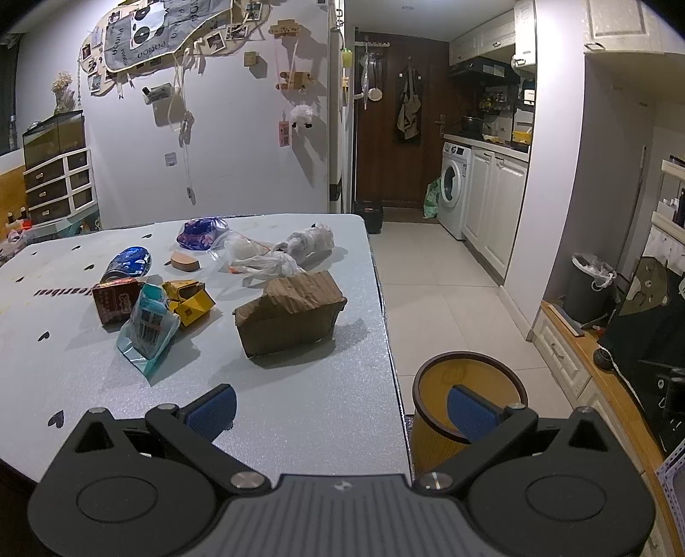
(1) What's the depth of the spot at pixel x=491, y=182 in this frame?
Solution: 192.2cm.
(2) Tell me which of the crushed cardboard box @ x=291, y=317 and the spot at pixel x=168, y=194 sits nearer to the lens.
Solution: The crushed cardboard box @ x=291, y=317.
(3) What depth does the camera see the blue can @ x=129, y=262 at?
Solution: 42.4cm.
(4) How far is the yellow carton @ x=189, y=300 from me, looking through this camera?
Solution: 36.6cm.
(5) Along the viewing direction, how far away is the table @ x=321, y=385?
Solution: 29.9cm.
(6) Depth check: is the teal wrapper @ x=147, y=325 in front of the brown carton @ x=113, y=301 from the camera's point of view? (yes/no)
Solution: Yes.
